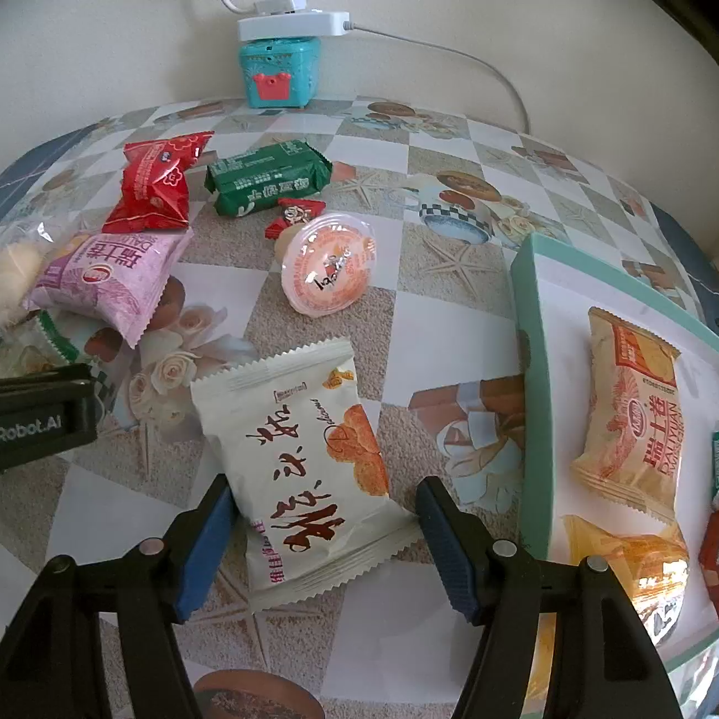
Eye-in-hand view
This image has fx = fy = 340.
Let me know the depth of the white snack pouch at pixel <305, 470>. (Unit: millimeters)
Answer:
About 107 millimeters
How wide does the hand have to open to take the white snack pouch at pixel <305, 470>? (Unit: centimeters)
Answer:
About 5.1 centimeters
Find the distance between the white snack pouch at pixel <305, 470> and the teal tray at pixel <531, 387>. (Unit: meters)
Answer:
About 0.103 meters
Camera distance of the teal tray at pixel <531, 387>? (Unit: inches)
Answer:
About 5.1 inches
